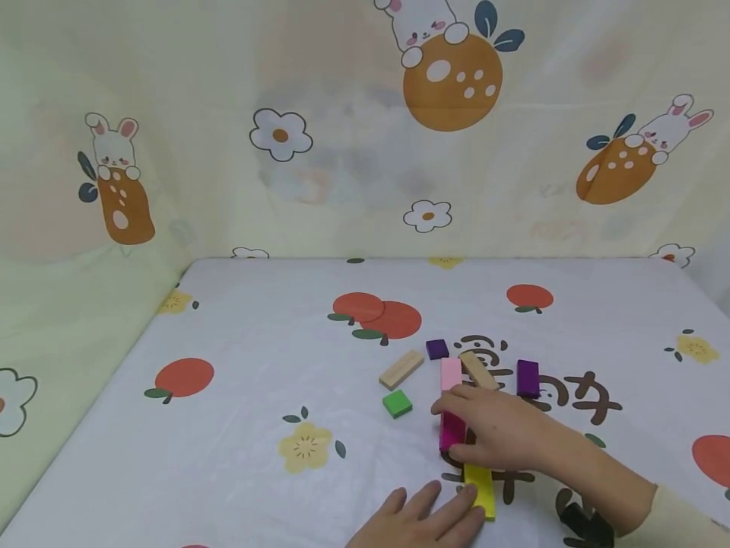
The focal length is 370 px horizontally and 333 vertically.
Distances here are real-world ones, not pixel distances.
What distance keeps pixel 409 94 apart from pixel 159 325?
0.57m

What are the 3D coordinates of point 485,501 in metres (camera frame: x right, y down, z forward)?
(0.133, 0.277, 0.401)

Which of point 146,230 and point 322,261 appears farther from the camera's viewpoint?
point 322,261

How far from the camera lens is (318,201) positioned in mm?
670

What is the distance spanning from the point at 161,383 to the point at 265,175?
0.39 meters

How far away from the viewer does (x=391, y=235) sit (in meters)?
0.72

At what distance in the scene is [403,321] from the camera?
2.103 ft

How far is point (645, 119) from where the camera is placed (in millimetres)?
540

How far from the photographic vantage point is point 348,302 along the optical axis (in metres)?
0.69

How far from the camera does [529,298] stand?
0.66m

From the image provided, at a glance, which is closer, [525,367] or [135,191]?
[525,367]

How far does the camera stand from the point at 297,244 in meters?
0.77

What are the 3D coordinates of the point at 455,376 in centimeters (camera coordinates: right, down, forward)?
(13.2, 16.5, 53.6)

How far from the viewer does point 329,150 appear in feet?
1.93

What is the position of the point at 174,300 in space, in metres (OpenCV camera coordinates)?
(-0.345, 0.054, 0.711)

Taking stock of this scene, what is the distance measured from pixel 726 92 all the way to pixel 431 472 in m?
0.71

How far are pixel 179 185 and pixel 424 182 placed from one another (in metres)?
0.41

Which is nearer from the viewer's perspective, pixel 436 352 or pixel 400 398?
pixel 400 398

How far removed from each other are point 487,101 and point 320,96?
0.762ft

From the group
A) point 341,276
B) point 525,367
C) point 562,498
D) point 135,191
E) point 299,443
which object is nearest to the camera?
point 562,498

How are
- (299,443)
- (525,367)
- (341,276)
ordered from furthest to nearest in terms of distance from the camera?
(341,276) → (525,367) → (299,443)

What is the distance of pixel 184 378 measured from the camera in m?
0.58

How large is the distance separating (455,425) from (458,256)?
1.385 ft
